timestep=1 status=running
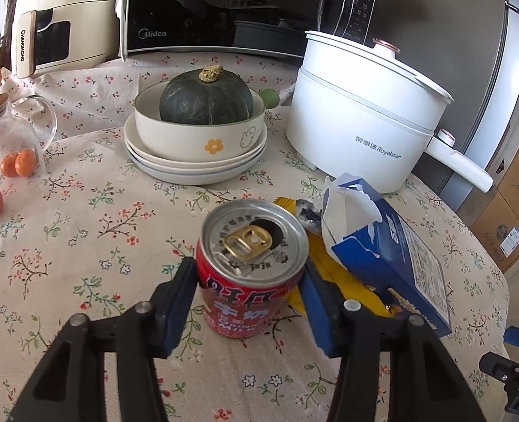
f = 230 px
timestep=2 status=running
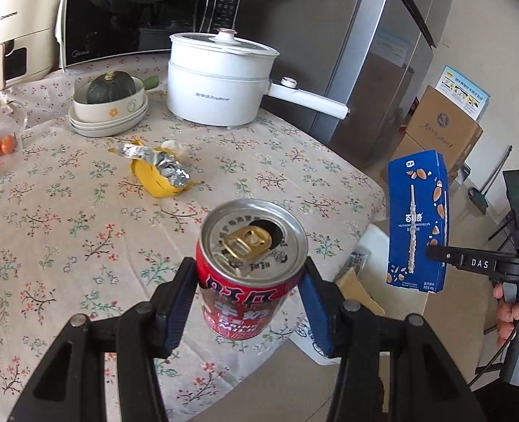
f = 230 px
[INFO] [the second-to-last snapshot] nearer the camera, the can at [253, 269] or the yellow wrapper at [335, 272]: the can
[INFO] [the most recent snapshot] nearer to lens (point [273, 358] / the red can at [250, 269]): the red can at [250, 269]
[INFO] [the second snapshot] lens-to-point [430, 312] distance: 25.3 inches
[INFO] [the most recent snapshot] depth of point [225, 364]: 7.1 inches
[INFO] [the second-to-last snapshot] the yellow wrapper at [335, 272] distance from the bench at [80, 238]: 8.4 inches
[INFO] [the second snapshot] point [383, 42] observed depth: 17.1 inches
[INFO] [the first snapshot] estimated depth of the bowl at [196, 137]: 7.6 inches
